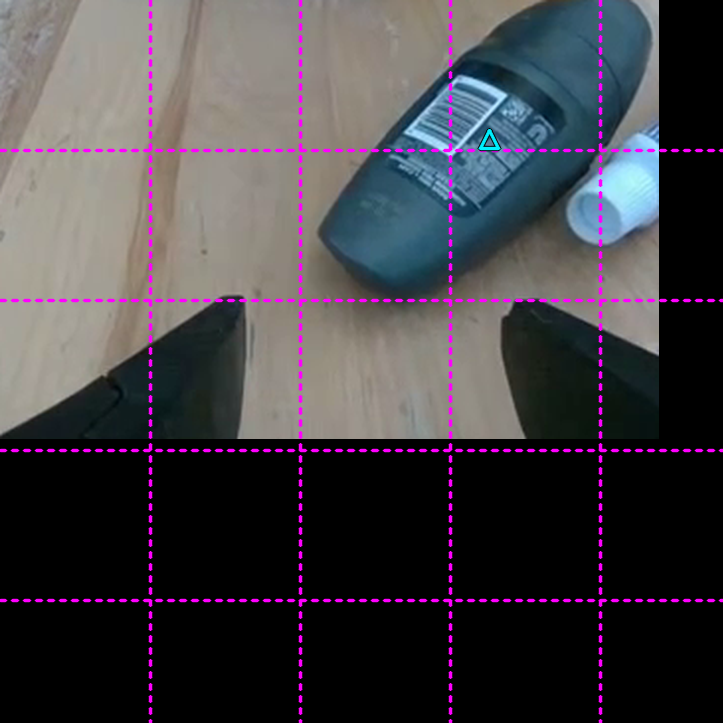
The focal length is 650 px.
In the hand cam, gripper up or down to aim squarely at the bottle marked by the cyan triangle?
up
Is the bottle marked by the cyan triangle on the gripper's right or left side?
right
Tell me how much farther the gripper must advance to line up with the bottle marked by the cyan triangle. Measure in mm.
50 millimeters
